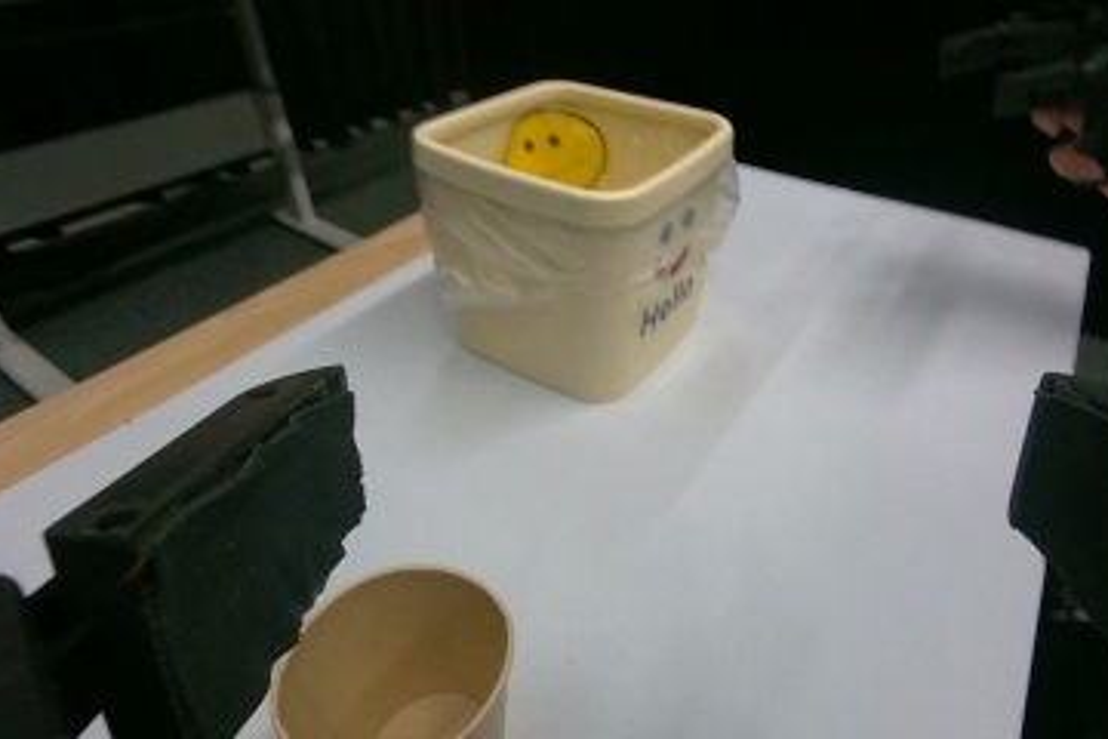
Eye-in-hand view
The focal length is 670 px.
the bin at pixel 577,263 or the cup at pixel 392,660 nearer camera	cup
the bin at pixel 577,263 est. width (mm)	191
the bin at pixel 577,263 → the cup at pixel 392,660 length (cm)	21.5
